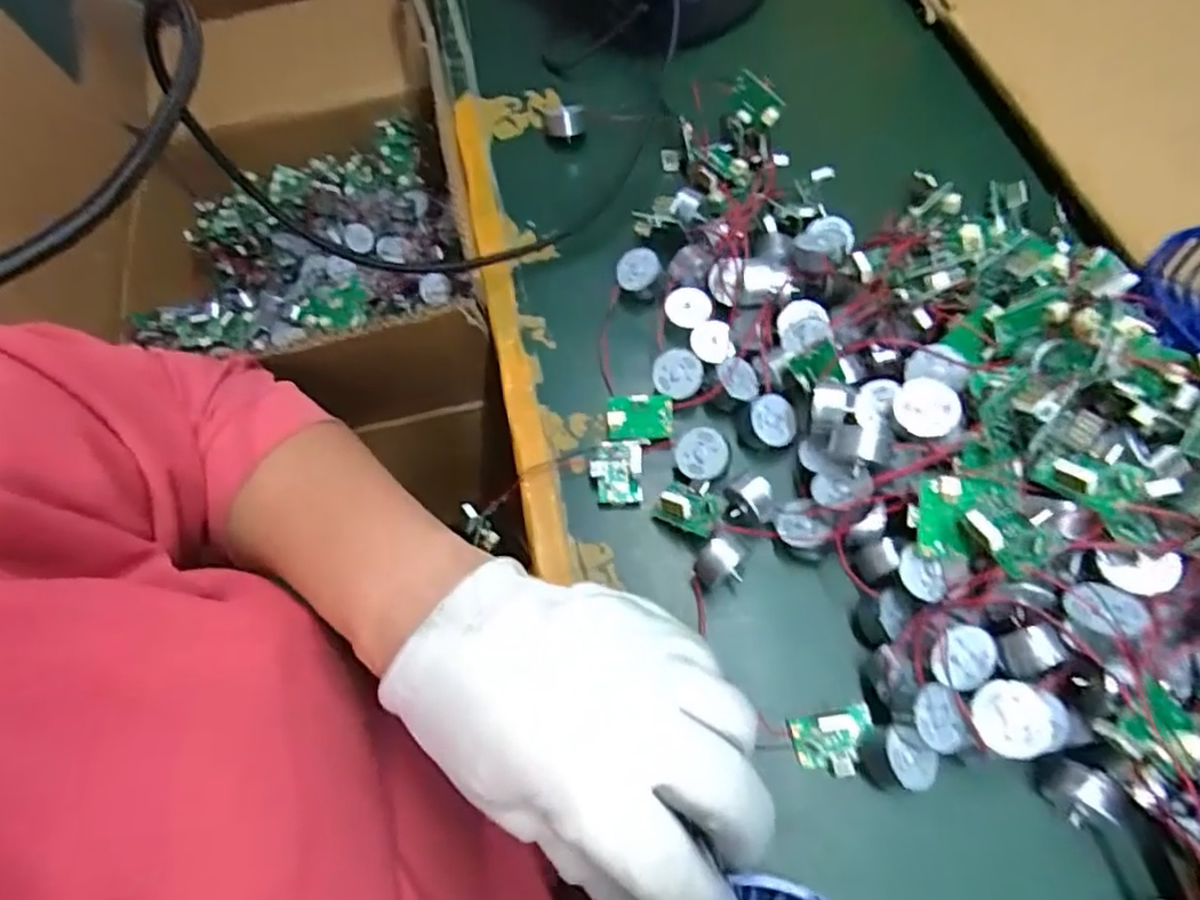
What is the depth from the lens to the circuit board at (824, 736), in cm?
26.3
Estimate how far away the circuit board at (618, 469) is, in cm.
31.8
